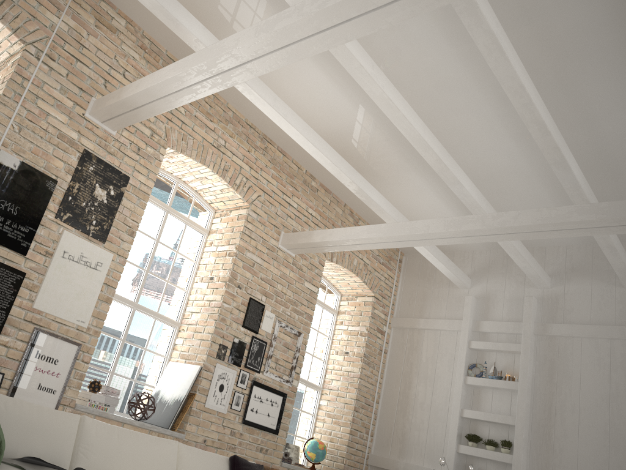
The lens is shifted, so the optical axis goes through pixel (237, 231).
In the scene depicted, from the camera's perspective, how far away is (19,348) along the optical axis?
4835mm

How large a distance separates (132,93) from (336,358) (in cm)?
583

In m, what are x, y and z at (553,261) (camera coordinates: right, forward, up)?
(4.65, 8.03, -0.42)

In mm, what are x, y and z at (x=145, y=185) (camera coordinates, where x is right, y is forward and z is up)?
(-1004, 5946, 506)

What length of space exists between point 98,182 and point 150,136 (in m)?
0.88

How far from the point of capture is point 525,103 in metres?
4.59

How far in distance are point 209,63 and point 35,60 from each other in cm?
194

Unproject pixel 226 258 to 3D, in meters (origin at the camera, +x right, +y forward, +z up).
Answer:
(-0.14, 6.90, -0.33)

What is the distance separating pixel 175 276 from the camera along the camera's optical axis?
7005mm

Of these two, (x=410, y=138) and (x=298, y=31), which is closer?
(x=298, y=31)

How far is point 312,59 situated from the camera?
19.0 feet

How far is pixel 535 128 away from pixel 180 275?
4.31m

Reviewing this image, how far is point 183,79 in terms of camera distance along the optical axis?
4.52 metres

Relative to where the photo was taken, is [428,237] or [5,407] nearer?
[5,407]

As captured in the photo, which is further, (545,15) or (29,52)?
(29,52)

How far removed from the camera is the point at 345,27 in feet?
11.6

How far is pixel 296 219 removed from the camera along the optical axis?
7.72 m

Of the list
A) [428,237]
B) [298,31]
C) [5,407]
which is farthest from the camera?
[428,237]

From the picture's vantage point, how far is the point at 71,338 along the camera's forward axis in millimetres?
5199

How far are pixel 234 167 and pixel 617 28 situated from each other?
4.09 meters

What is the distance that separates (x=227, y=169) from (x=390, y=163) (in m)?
2.20

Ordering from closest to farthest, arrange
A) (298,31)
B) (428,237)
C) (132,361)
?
(298,31)
(428,237)
(132,361)

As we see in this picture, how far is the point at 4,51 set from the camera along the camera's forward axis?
5.30 metres
